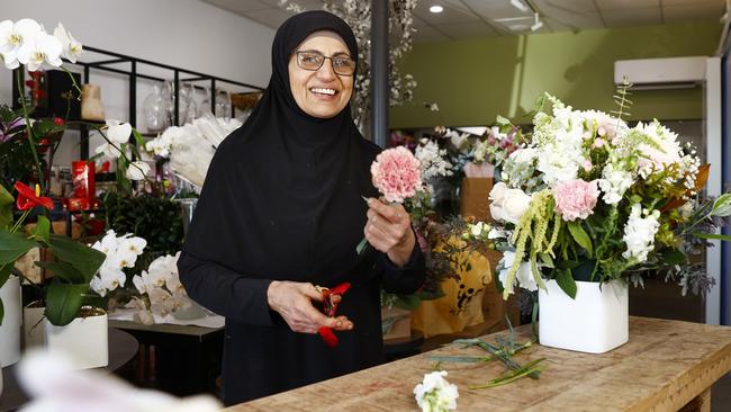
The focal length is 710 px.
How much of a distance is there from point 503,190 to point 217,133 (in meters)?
1.17

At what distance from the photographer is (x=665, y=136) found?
140cm

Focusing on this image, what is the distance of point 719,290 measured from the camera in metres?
5.55

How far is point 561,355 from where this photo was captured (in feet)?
4.53

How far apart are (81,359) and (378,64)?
197 centimetres

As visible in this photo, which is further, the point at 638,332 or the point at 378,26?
the point at 378,26

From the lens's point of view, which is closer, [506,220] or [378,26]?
[506,220]

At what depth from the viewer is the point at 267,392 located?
1634 millimetres

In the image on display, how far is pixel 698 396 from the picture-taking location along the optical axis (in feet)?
4.95

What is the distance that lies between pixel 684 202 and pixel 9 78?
470 centimetres

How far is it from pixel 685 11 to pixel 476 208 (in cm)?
465

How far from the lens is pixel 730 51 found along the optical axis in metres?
5.11

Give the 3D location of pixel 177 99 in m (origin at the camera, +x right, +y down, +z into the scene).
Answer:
(-1.58, -0.89, 5.95)

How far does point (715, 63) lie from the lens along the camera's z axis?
215 inches

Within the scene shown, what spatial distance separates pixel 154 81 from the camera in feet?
20.0

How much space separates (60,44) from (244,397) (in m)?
0.87

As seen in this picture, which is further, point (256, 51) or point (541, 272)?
point (256, 51)

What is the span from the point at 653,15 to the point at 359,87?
4.58 metres

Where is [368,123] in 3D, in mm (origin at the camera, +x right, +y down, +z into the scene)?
(16, -469, 4008)

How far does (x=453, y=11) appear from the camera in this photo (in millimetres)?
7223

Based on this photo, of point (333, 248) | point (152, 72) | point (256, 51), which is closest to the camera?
point (333, 248)

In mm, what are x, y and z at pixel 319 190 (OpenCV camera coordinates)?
(-106, -35, 1646)

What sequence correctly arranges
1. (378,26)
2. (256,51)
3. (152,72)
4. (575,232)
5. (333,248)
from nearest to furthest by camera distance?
(575,232)
(333,248)
(378,26)
(152,72)
(256,51)
